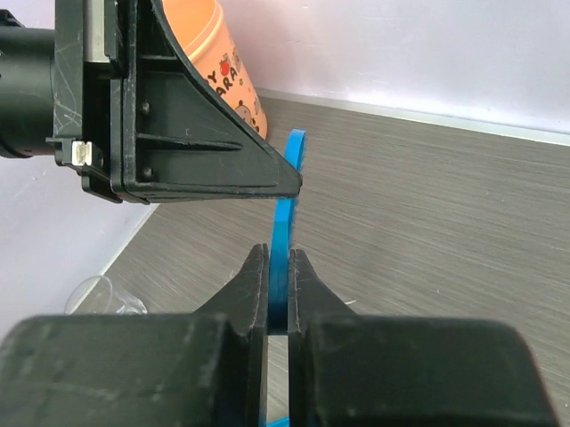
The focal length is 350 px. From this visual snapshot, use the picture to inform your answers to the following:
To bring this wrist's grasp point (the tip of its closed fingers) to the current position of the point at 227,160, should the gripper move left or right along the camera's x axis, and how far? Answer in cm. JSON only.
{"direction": "left", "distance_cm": 2.5}

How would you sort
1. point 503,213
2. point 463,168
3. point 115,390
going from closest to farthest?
point 115,390 < point 503,213 < point 463,168

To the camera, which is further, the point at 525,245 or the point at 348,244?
the point at 348,244

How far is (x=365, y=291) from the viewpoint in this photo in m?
0.452

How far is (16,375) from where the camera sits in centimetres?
3.1

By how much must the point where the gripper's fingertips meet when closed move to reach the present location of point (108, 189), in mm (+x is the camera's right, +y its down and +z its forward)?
(-79, -29, 10)

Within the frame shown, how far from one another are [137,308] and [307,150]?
1.263 feet

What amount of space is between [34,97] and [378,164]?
484 mm

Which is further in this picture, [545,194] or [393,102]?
[393,102]

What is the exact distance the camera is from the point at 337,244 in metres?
0.502

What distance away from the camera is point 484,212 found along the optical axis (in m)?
0.453

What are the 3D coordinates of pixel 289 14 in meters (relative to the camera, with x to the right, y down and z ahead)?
(0.005, -0.337, 0.588)

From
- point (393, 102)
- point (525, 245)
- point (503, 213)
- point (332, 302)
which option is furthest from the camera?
point (393, 102)

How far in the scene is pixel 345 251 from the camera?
49.3cm

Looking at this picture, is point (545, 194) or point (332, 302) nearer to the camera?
point (332, 302)

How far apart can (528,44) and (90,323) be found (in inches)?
21.57

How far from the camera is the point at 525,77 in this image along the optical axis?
0.459 m

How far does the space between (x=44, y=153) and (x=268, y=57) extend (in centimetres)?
62.0

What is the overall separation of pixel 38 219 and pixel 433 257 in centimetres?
62.1

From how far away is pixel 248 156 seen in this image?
17.0 centimetres

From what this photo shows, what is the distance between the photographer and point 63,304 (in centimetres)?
66.0

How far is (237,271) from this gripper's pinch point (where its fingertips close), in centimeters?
40.0

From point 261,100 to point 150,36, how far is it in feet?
2.037

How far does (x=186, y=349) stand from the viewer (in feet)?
0.127

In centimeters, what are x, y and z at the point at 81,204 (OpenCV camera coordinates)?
(-37.2, -1.6, 62.8)

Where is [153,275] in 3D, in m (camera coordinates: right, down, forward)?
(-0.225, 0.106, 0.590)

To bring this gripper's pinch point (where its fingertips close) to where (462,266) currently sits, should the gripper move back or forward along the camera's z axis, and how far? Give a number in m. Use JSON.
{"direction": "forward", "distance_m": 0.277}
